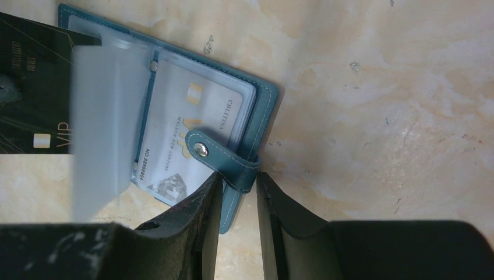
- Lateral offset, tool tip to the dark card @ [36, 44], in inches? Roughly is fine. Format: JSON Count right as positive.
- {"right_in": -4}
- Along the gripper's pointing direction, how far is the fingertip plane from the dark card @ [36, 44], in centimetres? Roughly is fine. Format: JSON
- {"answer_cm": 5}
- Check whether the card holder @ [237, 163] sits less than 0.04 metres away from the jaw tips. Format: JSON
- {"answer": true}
